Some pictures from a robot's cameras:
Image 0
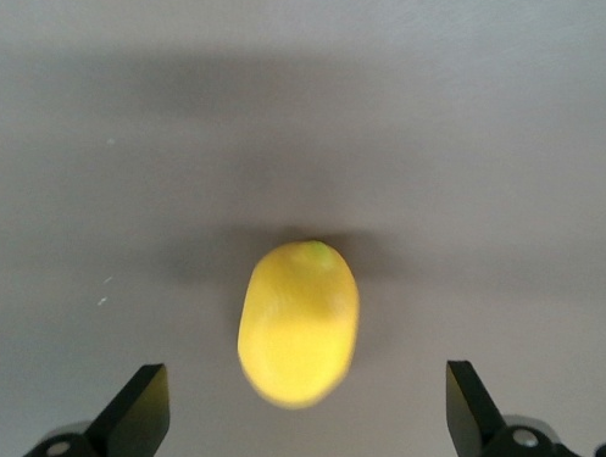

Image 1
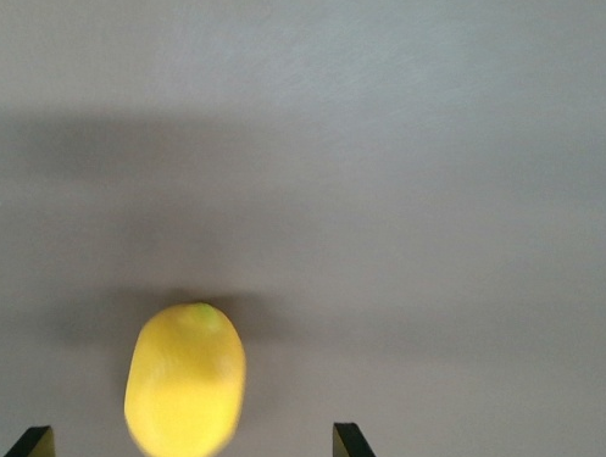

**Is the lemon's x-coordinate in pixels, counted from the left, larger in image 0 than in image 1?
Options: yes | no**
yes

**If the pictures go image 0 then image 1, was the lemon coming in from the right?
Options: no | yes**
yes

